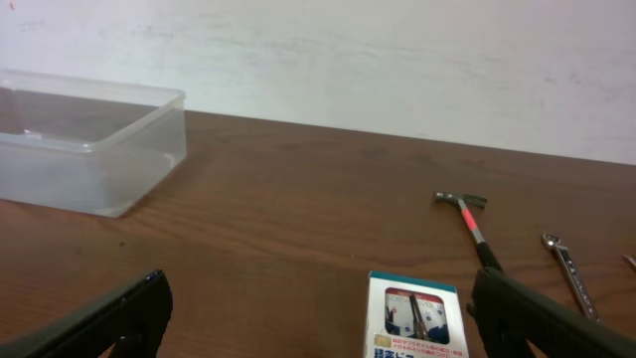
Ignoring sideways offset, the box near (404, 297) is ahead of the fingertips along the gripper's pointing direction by 135 millimeters.
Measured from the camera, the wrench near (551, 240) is 372 millimeters away.
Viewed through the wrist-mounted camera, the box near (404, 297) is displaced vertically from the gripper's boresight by 136 millimeters down.
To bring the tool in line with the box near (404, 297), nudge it right.
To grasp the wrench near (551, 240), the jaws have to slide right.
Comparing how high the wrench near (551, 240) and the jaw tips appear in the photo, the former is higher.
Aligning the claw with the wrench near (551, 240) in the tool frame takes 273 millimeters right and 150 millimeters down.
